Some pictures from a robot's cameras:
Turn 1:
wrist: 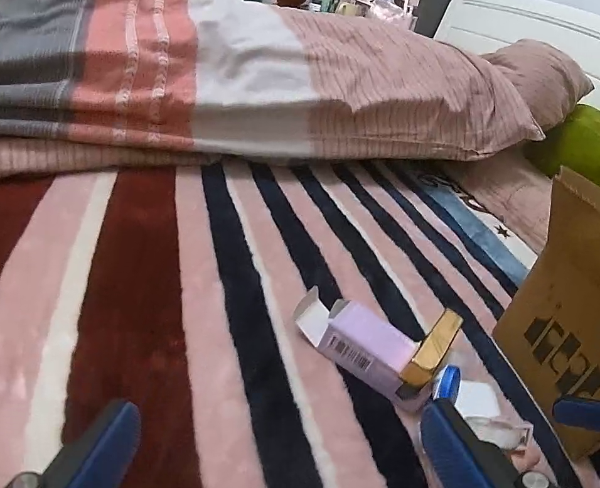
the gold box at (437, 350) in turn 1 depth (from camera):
24 cm
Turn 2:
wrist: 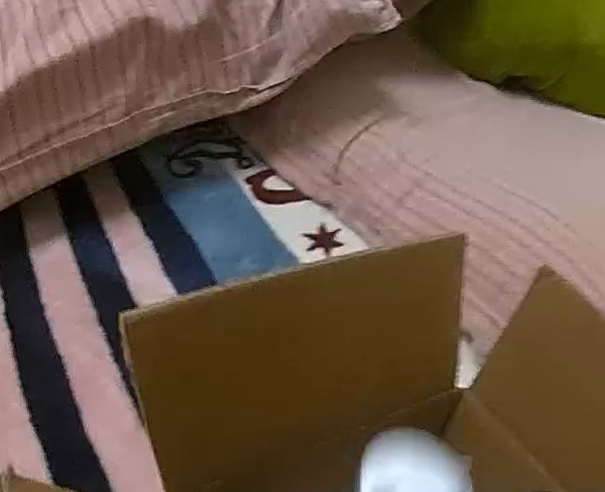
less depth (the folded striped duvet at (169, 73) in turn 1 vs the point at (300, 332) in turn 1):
The point at (300, 332) in turn 1
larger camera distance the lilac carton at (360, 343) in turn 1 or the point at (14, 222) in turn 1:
The point at (14, 222) in turn 1
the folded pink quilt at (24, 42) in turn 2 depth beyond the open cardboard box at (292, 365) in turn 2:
20 cm
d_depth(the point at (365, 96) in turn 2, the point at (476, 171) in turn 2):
10 cm
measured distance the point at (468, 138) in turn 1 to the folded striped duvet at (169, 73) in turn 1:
49 cm
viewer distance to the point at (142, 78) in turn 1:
42 cm
